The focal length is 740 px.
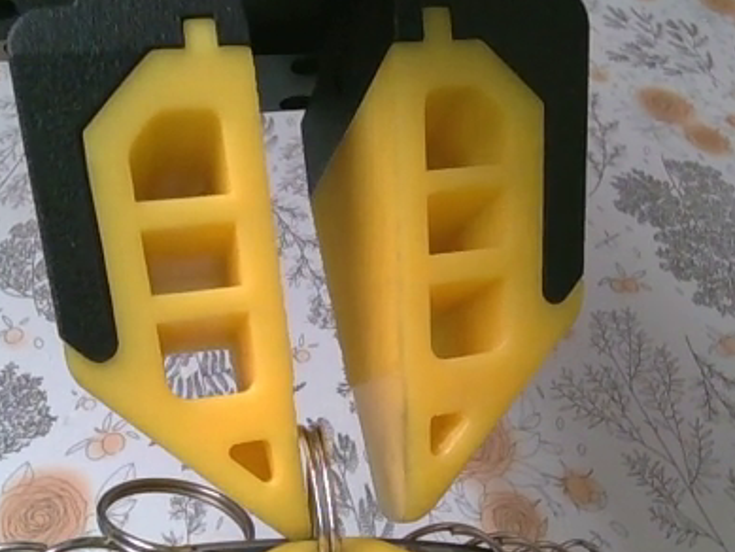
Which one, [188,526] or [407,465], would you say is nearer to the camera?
[407,465]

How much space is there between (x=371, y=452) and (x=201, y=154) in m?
0.052

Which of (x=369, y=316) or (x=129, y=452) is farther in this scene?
(x=129, y=452)

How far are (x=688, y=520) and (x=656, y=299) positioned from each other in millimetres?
131

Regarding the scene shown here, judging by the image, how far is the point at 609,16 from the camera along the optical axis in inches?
24.55

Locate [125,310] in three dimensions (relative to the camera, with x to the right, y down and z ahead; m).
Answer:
(-0.028, 0.004, 0.084)

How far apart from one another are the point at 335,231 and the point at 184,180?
0.033m

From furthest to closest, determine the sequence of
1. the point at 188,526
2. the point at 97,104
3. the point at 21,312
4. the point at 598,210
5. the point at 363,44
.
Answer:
the point at 598,210
the point at 21,312
the point at 188,526
the point at 363,44
the point at 97,104

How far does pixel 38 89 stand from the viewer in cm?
7.8

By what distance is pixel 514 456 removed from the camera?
0.350m

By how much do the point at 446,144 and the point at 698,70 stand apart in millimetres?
559

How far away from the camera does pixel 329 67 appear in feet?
0.398

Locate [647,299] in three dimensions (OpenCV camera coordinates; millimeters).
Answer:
(157, 13, 425)

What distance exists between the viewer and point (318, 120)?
13.1 centimetres

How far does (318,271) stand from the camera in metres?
0.408

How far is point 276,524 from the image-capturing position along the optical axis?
0.092 meters

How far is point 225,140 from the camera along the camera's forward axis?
0.085 meters
